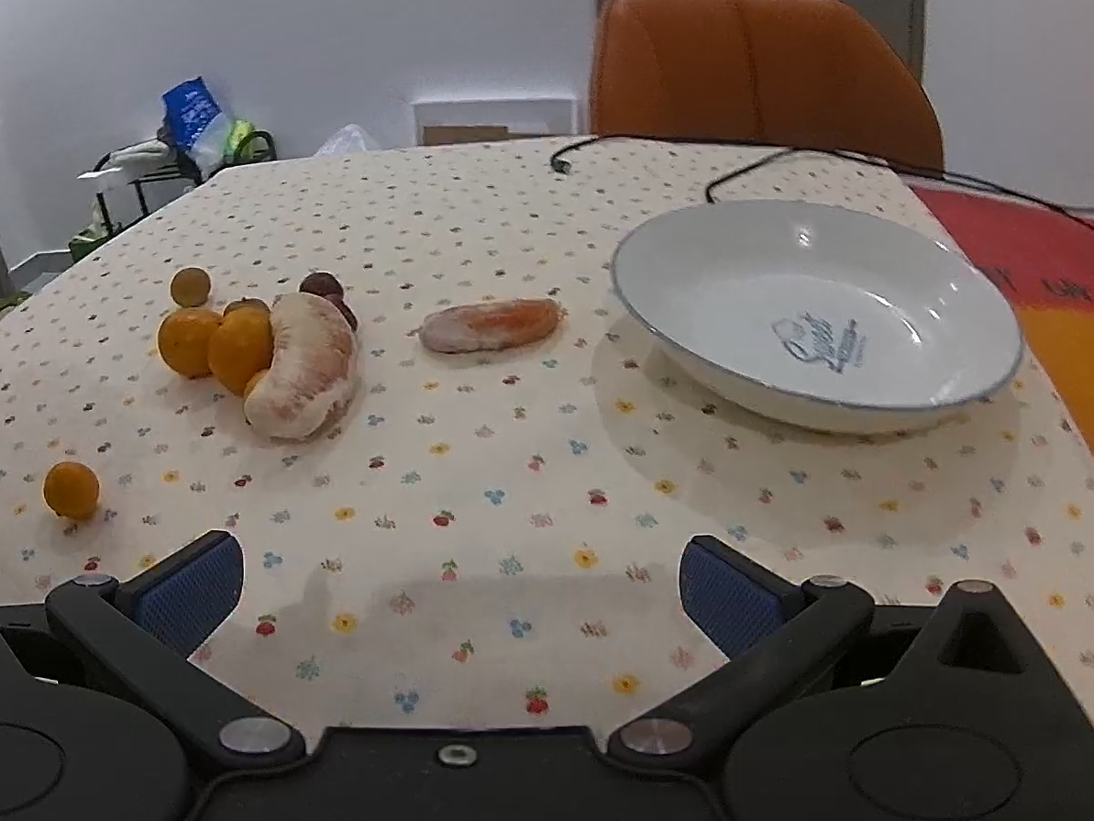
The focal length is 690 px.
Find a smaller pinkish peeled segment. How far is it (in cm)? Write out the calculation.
Location: (491, 324)
Endpoints: (418, 331), (561, 321)
Apparent size = sqrt((561 - 418)^2 + (331 - 321)^2) = 143 px
Real size ≈ 7.2 cm
Depth = focal length * real size / apparent size = 690 * 7.2 / 143 = 34.7 cm
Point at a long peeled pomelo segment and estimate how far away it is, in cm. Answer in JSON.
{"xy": [305, 373], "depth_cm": 29.1}
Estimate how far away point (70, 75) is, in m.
2.028
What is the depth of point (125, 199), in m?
2.167
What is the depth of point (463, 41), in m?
1.713
